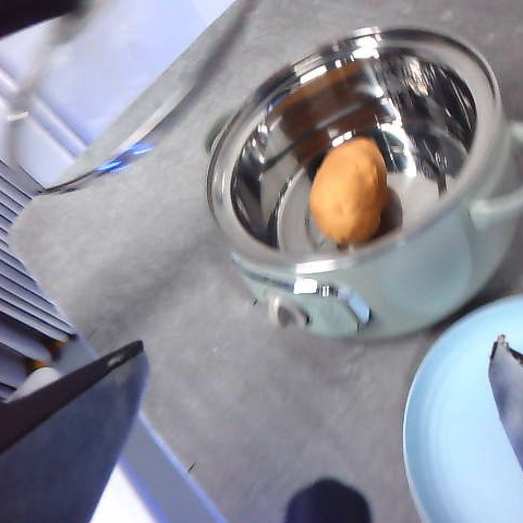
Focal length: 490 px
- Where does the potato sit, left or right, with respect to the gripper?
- Right, no doubt.
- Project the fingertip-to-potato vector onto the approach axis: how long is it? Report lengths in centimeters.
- 27.0 centimetres ahead.
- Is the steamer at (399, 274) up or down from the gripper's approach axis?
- Go down.
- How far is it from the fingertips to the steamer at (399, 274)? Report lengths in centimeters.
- Around 20.3 centimetres to the steamer.
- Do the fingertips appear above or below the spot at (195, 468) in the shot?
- In the shot, the fingertips are above the spot at (195, 468).
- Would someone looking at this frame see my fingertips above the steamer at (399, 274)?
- No.
